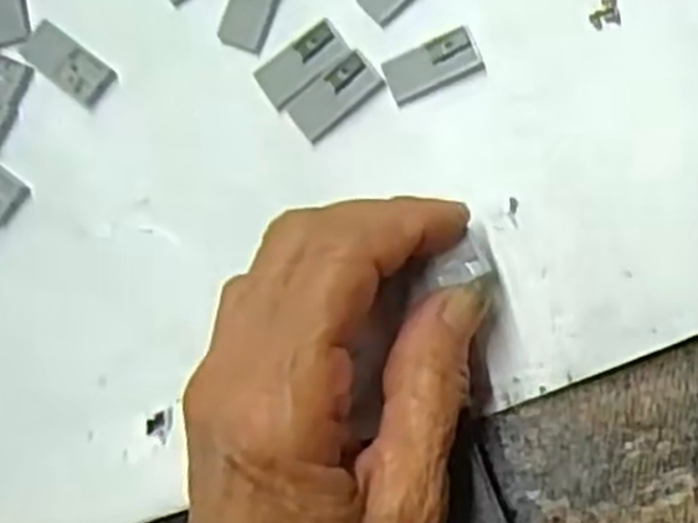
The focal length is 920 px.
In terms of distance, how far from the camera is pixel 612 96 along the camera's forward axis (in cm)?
25.0

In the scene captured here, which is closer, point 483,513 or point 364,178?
point 483,513

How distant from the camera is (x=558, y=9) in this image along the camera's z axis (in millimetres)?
258

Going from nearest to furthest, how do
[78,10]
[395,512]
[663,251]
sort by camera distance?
[395,512] → [663,251] → [78,10]

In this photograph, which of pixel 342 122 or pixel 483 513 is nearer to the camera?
pixel 483 513

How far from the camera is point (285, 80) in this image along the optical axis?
275mm

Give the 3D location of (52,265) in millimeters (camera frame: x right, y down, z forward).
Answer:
(-84, 1, 286)

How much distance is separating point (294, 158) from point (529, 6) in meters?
0.080

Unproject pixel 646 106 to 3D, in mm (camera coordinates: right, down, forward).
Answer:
(82, -43, 247)

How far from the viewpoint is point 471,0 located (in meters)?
0.264

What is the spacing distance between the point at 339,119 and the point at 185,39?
0.054 metres

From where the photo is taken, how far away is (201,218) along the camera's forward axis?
279 mm

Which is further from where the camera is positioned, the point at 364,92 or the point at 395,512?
the point at 364,92

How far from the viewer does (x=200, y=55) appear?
283 mm

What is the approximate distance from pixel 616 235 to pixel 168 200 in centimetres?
13.1

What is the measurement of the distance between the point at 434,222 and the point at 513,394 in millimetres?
60

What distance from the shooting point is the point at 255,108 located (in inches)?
10.89

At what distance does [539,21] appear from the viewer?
25.9 cm

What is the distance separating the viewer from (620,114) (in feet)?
0.813

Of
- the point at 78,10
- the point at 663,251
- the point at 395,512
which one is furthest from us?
the point at 78,10

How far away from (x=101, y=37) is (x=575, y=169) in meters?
0.148

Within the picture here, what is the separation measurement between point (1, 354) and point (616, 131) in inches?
7.41

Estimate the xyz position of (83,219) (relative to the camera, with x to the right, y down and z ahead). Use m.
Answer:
(-0.076, -0.012, 0.285)
